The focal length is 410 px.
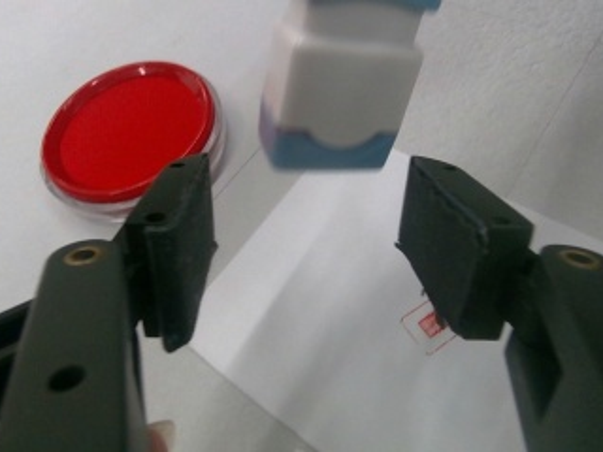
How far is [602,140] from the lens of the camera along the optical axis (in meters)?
0.157

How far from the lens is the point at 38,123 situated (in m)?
0.199

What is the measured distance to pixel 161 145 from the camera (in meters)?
0.165

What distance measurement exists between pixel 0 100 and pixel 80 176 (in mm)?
100

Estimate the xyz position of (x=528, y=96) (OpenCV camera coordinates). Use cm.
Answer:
(9.3, -5.3, 17.2)

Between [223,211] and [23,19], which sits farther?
[23,19]

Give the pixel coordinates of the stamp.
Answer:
(343, 85)

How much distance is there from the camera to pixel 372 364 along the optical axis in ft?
0.414

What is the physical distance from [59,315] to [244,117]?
139 millimetres

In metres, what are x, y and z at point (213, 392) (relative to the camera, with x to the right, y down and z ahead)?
(-0.028, 0.052, 0.127)

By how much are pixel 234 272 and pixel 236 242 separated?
0.012m

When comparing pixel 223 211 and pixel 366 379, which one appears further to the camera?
pixel 223 211

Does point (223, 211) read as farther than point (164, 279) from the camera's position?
Yes

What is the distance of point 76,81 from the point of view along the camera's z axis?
0.211m

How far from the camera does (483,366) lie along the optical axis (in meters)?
0.123

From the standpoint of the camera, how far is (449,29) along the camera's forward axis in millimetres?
197

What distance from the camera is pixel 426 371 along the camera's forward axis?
12.4 cm

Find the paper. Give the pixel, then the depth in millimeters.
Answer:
(325, 311), 136 millimeters
